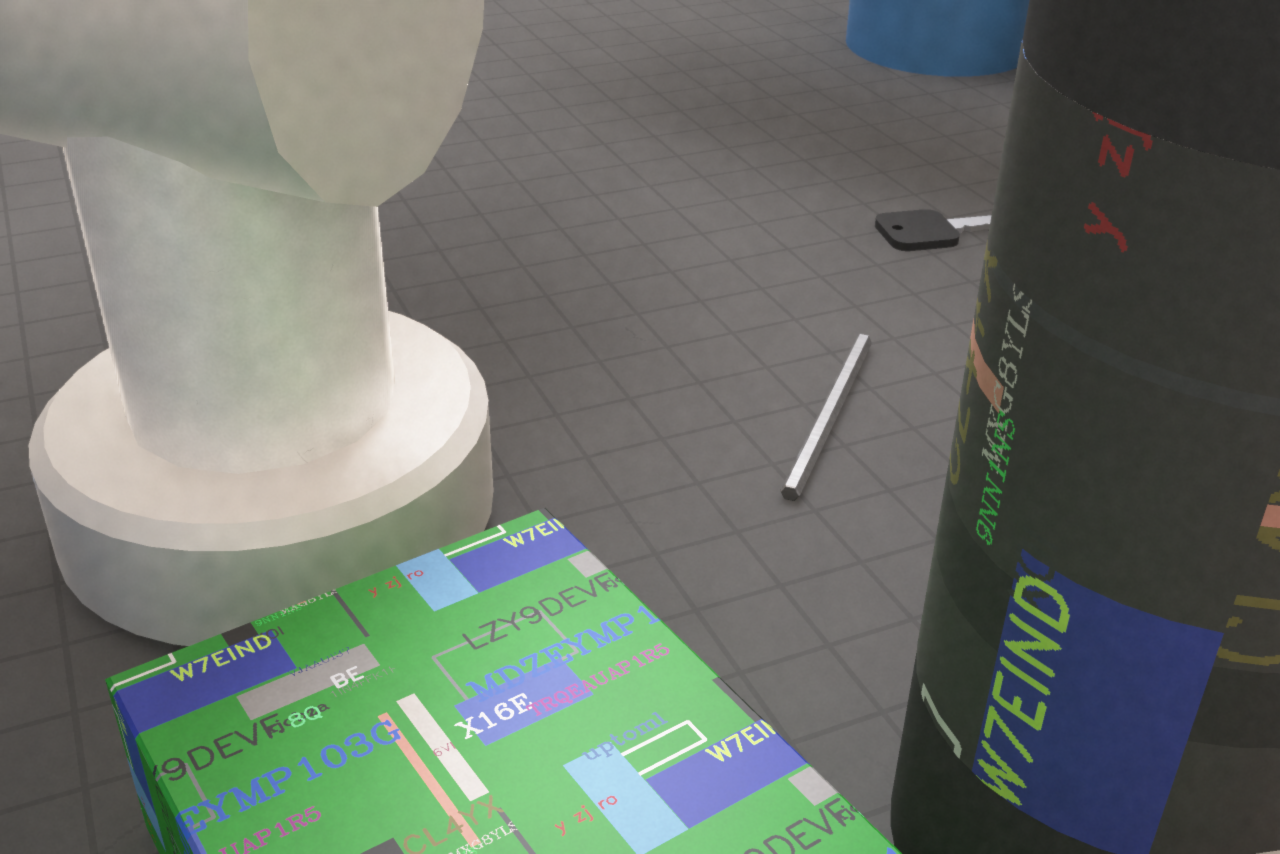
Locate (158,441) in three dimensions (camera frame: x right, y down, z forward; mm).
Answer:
(-105, 3, 295)

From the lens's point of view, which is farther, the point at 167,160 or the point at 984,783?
the point at 167,160

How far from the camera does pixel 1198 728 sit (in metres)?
0.19

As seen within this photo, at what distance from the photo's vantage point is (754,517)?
0.34 meters

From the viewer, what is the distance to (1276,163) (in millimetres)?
147

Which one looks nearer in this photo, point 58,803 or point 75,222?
point 58,803

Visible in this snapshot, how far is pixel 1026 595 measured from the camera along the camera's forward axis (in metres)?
0.20

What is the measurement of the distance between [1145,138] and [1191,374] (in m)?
0.03

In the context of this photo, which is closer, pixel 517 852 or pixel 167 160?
pixel 517 852

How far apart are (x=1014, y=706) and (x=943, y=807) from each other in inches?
1.32

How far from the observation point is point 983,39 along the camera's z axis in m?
0.61

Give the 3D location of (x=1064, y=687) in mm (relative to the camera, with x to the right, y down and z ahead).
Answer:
(62, 38, 197)

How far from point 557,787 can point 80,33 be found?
0.490 feet

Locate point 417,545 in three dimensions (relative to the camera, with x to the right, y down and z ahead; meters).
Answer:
(-0.049, 0.026, 0.300)

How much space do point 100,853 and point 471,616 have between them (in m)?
0.08

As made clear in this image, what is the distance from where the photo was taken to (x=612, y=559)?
12.83 inches

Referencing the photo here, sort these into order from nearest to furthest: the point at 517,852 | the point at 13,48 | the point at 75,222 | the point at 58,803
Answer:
the point at 517,852 < the point at 13,48 < the point at 58,803 < the point at 75,222

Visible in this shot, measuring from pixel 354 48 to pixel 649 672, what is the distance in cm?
12.4

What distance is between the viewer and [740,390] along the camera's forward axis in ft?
1.28

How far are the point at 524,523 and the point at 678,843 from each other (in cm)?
8.4

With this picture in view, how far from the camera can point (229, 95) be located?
0.23 meters

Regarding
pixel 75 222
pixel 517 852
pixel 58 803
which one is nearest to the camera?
pixel 517 852

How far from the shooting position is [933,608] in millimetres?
226
